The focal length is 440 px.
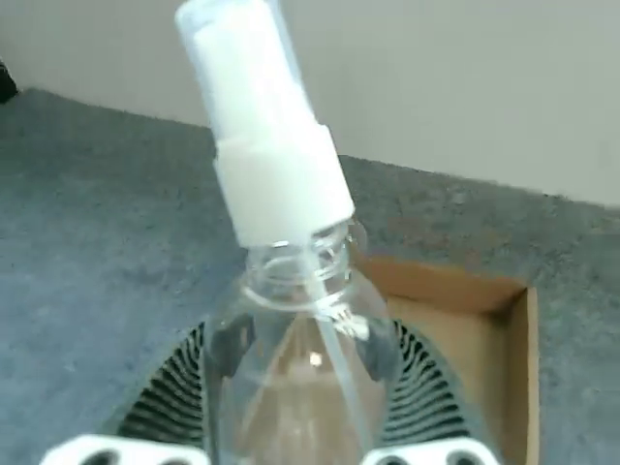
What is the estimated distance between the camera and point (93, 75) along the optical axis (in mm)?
537

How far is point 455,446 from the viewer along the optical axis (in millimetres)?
76

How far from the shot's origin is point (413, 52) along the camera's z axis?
14.02 inches

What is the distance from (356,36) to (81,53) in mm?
351

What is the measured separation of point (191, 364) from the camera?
0.097 meters

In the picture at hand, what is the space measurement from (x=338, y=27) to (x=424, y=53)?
7.5 centimetres

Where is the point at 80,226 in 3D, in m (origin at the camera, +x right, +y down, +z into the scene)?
(-0.232, -0.006, 0.425)

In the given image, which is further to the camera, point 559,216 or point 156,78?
point 156,78

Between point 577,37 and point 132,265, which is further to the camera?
point 132,265

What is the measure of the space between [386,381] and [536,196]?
1.177 ft

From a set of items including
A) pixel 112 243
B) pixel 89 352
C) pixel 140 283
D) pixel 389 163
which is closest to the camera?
pixel 89 352

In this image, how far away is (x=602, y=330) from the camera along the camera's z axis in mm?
310

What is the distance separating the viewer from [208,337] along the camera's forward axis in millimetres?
103

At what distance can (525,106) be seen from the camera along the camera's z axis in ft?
1.152

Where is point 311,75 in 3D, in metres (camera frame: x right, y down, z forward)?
(-0.009, -0.148, 0.411)

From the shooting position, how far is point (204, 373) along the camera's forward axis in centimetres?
9.8

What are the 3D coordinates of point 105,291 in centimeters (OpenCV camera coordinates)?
(-18.2, 4.9, 37.0)

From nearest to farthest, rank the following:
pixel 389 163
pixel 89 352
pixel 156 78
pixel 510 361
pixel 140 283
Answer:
pixel 510 361, pixel 89 352, pixel 140 283, pixel 389 163, pixel 156 78

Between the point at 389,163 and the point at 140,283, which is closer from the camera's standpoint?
the point at 140,283

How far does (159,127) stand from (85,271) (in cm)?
21.5

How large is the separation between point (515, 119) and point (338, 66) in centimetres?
15.8

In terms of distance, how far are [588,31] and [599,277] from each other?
0.591 feet

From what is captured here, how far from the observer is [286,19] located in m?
0.381
